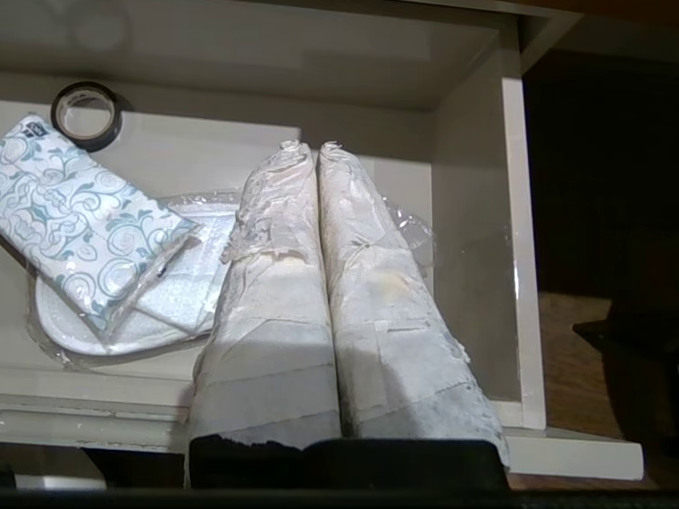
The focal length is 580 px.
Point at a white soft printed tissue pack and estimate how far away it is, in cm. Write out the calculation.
Pixel: (96, 234)
Edge pixels: (28, 260), (107, 169)
Size in the image = sqrt((107 - 28)^2 + (260 - 169)^2) = 121 px
Real size ≈ 9.3 cm
Distance = focal length * real size / size in the image = 580 * 9.3 / 121 = 44.6 cm
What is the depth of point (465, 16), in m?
0.40
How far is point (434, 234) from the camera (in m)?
0.52
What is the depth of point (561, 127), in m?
0.98
